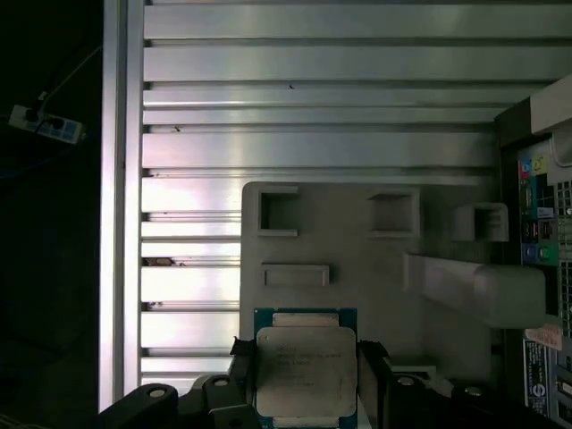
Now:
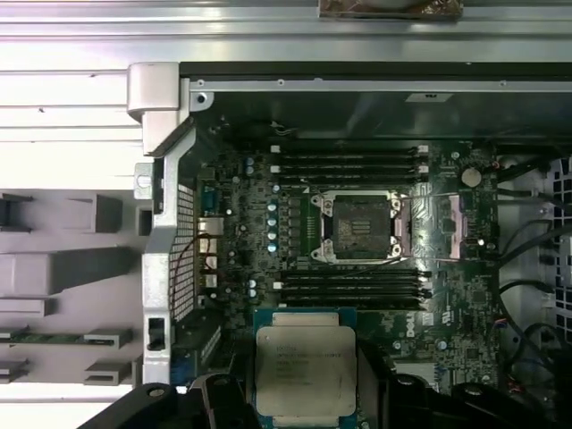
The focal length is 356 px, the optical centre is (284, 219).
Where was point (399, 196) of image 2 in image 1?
out of view
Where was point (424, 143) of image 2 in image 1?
out of view
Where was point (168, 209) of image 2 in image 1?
out of view
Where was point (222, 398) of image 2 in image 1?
on the gripper
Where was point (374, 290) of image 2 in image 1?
out of view
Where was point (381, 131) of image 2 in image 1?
out of view
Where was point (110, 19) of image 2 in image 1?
out of view
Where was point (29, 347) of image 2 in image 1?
hidden
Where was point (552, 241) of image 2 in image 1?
out of view
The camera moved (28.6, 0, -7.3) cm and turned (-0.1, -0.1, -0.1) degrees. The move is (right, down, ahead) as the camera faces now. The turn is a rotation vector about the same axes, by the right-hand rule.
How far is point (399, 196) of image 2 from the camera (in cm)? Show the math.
In image 1: out of view, so can't triangulate
Depth by eye ≈ 36.5 cm
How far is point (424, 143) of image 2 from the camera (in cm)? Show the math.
In image 1: out of view, so can't triangulate
Depth by eye ≈ 37.0 cm
